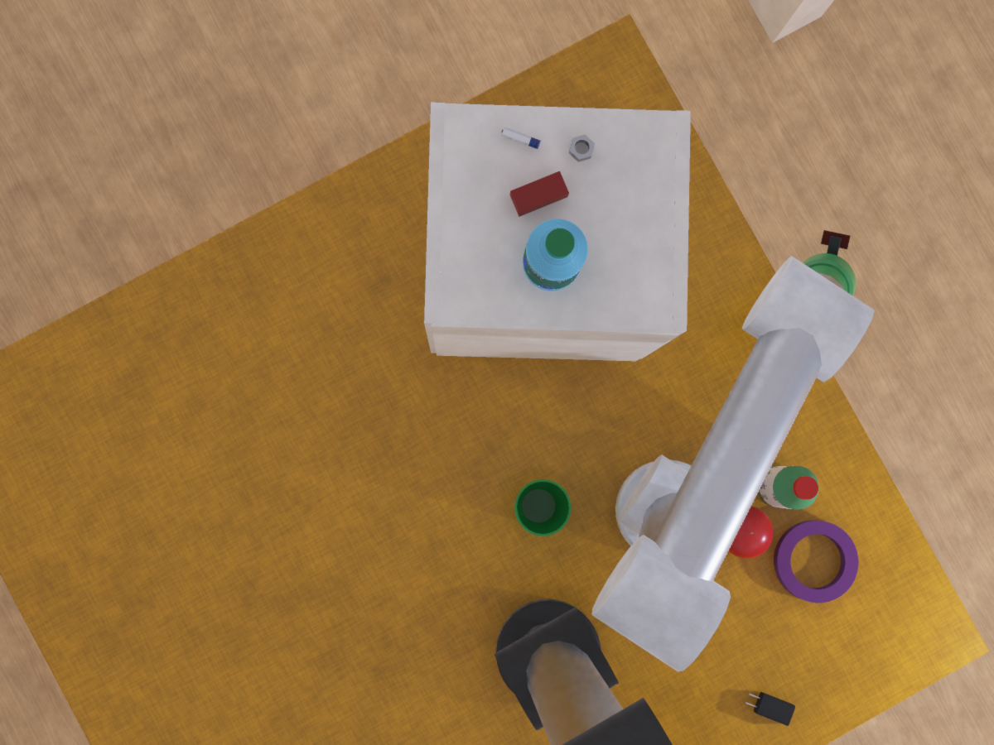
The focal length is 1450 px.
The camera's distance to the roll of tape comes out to two hundred centimetres.
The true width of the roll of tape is twelve centimetres.
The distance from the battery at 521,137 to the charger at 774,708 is eighty-eight centimetres.
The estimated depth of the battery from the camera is one hundred sixty-three centimetres.
